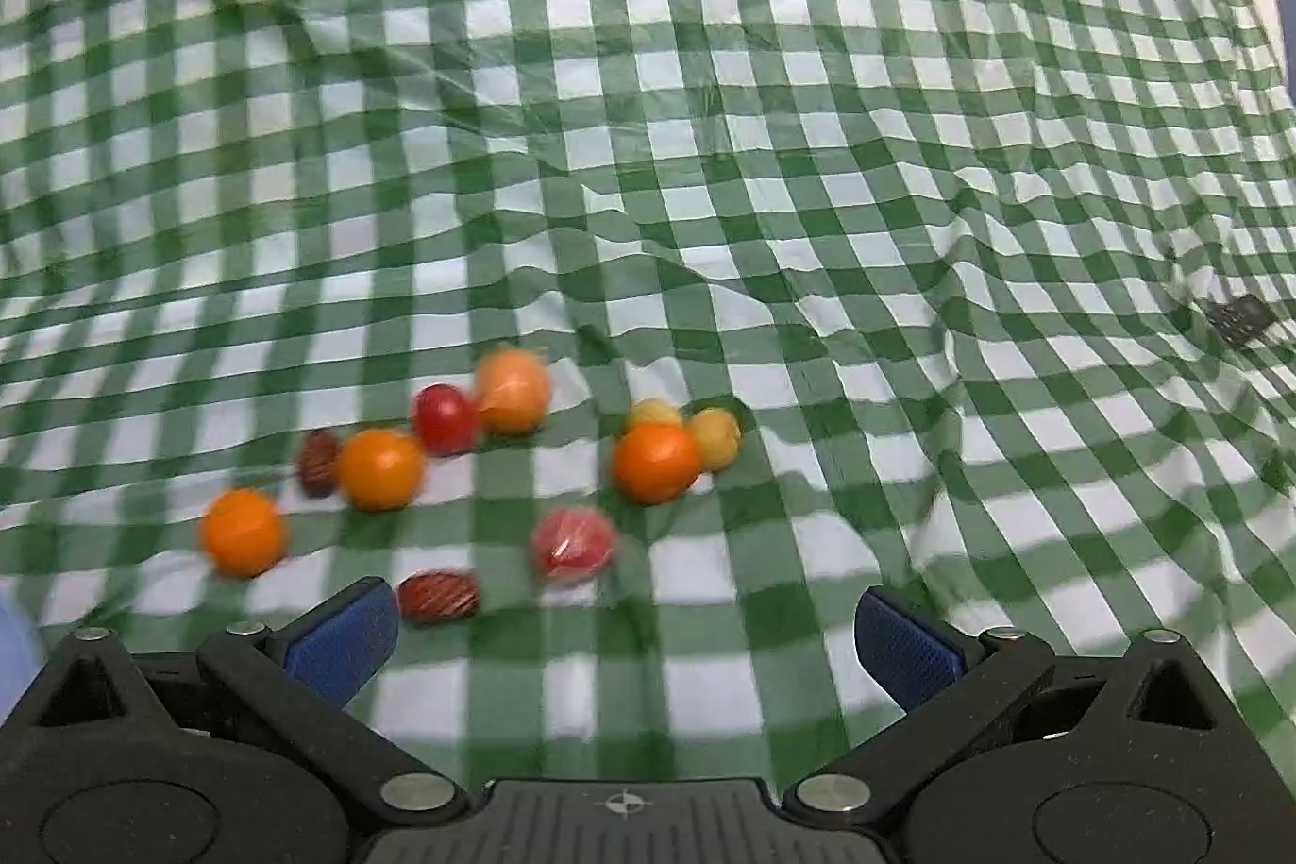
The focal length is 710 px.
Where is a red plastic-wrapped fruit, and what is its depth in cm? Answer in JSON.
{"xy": [573, 541], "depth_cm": 26.1}
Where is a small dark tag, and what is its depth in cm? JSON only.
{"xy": [1228, 315], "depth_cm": 44.5}
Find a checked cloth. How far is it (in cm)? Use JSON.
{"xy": [887, 124], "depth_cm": 50.3}
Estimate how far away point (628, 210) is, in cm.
47.2
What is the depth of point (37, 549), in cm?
25.2
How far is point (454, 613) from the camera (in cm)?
24.6
